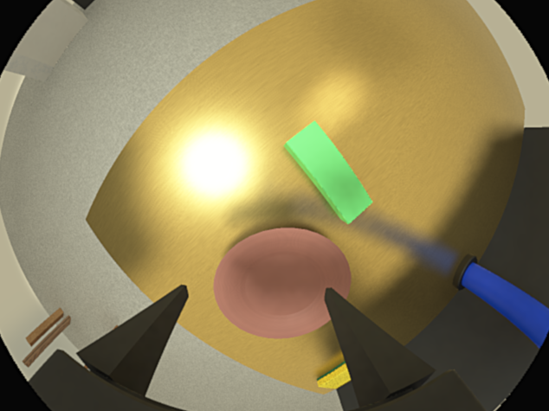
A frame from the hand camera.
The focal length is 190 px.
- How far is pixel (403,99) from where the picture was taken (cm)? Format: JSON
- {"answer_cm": 19.6}
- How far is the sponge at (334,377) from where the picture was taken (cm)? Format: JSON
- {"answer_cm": 26.1}
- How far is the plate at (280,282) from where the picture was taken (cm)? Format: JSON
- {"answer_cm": 22.8}
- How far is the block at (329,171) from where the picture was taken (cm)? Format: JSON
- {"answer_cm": 18.5}
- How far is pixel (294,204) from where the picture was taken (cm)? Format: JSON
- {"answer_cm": 21.5}
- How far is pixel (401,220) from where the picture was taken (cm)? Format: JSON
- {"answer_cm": 22.7}
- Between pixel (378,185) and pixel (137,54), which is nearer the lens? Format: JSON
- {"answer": "pixel (378,185)"}
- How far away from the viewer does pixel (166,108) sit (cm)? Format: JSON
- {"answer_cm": 18.5}
